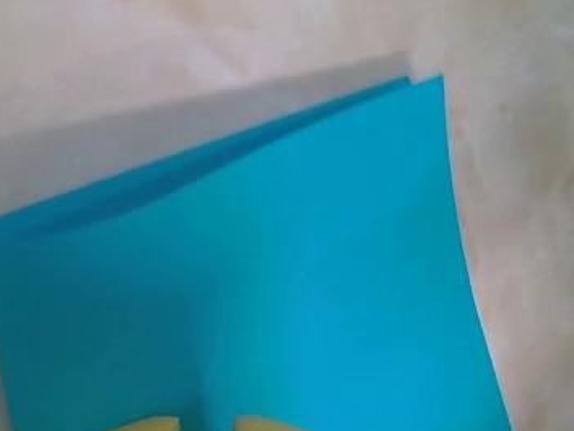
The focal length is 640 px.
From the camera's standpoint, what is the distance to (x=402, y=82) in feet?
0.426

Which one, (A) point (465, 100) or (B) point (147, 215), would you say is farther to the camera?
(A) point (465, 100)

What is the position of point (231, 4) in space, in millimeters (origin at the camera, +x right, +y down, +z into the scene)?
(-9, -35, 106)

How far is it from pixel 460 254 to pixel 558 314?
3.6 cm

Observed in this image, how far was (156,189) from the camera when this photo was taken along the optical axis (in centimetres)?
9.5

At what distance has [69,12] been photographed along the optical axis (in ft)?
0.293

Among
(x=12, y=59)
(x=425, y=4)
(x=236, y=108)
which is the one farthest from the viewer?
(x=425, y=4)

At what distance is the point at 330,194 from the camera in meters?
0.116

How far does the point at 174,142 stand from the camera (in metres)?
0.098

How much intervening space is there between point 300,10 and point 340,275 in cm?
4.8

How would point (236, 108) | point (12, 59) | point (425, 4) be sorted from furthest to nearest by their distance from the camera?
1. point (425, 4)
2. point (236, 108)
3. point (12, 59)

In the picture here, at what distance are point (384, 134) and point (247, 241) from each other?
37mm

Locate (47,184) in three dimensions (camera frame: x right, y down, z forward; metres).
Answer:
(-0.033, -0.004, 0.086)

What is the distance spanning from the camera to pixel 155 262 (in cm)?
9.4

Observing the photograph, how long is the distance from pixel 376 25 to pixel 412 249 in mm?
44

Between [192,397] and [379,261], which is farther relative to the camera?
[379,261]

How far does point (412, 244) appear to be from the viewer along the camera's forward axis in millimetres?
129

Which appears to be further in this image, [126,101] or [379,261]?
[379,261]

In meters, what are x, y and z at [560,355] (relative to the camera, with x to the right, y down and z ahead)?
(0.062, 0.032, 0.155)

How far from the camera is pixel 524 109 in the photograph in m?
0.153

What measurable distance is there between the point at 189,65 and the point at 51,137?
0.026 metres

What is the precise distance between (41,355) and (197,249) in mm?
28

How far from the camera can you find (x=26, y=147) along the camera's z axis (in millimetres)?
84
